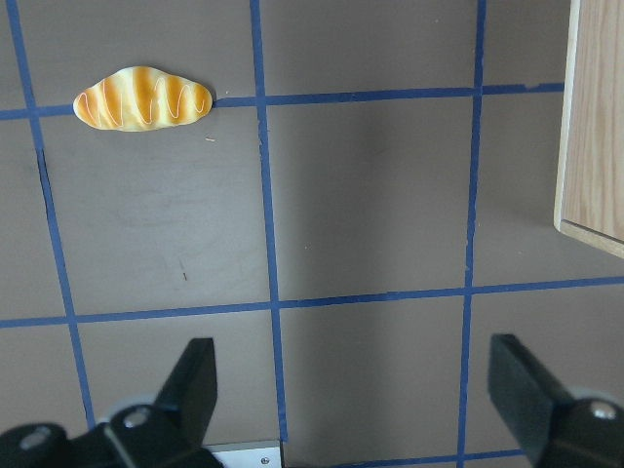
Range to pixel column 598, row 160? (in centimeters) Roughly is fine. That's 46 cm.
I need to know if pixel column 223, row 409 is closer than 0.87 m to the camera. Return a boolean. true
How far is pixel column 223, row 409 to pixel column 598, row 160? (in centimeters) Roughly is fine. roughly 52 cm
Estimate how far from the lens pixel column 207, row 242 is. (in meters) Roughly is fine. Its depth is about 0.52 m.
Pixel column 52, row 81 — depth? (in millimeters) The depth is 468 mm.
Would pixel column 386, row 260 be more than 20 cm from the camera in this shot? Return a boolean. true
